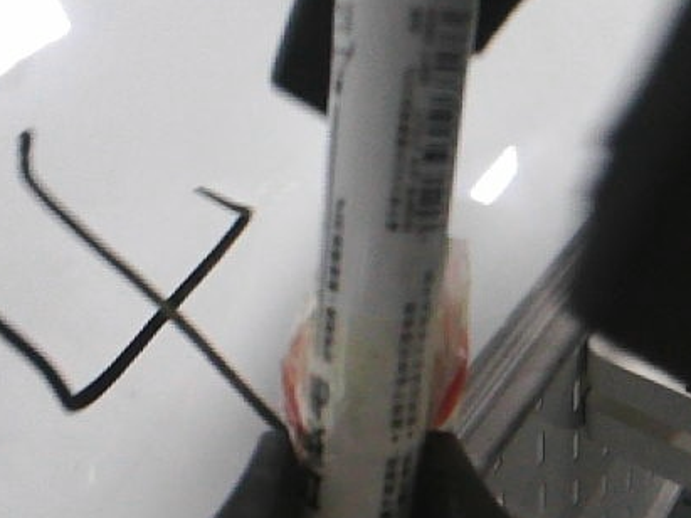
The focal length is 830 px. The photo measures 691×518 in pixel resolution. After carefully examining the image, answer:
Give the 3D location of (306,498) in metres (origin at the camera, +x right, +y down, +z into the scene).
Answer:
(-0.005, 0.028, 0.098)

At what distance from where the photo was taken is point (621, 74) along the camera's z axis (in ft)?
1.003

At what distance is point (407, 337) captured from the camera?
9.3 centimetres

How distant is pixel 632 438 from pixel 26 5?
1.166 ft

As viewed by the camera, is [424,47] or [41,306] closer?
[424,47]

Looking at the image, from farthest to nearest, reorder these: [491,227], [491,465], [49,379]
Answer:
[491,227] → [491,465] → [49,379]

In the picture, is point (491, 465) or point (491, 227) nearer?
point (491, 465)

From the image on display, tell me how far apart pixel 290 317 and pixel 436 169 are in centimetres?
13.1

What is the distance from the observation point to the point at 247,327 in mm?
210

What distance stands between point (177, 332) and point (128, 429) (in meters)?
0.026

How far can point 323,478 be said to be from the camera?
0.096m

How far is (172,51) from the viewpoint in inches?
8.99

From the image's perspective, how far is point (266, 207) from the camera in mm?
224

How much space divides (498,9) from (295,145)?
0.126m

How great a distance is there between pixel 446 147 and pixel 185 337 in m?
0.127

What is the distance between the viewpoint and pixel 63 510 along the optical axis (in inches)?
6.99

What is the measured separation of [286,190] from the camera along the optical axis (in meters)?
0.228

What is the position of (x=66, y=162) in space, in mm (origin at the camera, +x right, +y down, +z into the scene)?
(-68, -24, 205)

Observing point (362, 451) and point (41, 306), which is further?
point (41, 306)

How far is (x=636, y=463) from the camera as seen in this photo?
0.445 meters

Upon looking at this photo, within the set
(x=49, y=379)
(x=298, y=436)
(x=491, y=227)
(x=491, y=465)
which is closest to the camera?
(x=298, y=436)

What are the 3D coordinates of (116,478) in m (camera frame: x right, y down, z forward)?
(-0.050, 0.048, 0.185)

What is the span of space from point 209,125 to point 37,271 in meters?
0.061
